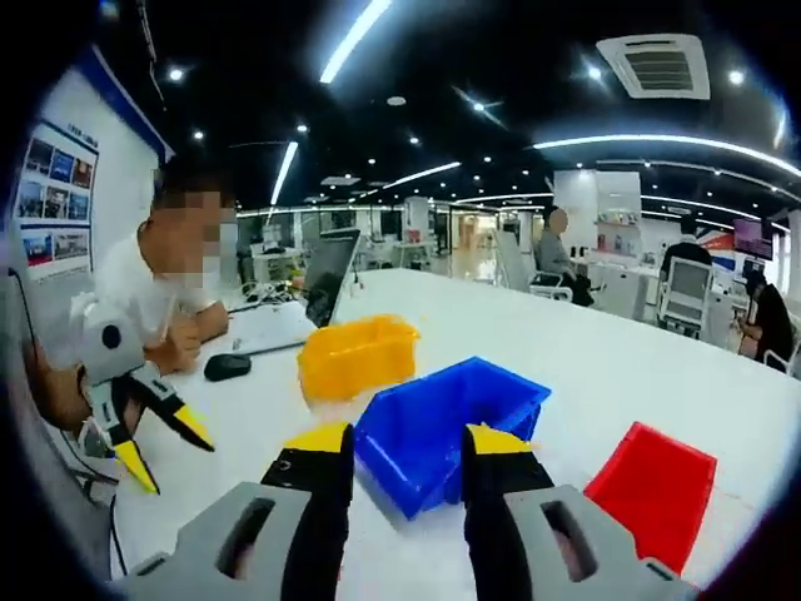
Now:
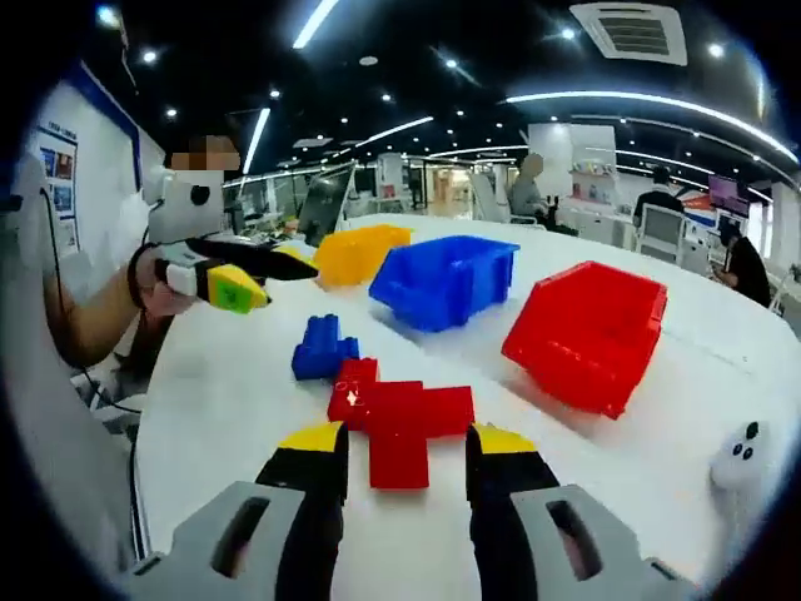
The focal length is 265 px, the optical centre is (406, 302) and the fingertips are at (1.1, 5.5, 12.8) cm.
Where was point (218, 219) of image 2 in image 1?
[136, 356]
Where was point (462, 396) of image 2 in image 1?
out of view
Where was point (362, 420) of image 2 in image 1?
out of view
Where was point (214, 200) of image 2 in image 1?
[128, 343]
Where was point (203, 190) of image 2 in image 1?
[114, 334]
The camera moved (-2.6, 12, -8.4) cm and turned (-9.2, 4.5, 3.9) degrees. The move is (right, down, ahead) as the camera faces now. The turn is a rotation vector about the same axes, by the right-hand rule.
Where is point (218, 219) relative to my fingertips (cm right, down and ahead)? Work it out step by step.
In image 1: (136, 356)
Lens distortion: too large to triangulate
Estimated depth ≈ 20.0 cm
Right of the camera ≈ -18.3 cm
Down from the camera ≈ -8.0 cm
Offset = (right, down, depth) - fingertips = (-18.3, -8.0, 20.0) - (1.1, 5.5, 12.8) = (-19.4, -13.5, 7.2) cm
Would closing now pinch that exact spot? no
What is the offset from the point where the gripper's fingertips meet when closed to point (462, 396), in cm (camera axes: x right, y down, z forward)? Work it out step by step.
In image 1: out of view, so can't triangulate
Estimated depth ≈ 16.4 cm
Right of the camera ≈ 3.7 cm
Down from the camera ≈ 6.2 cm
Offset = (right, down, depth) - fingertips = (3.7, 6.2, 16.4) - (1.1, 5.5, 12.8) = (2.6, 0.7, 3.6) cm
Would closing now pinch that exact spot? no
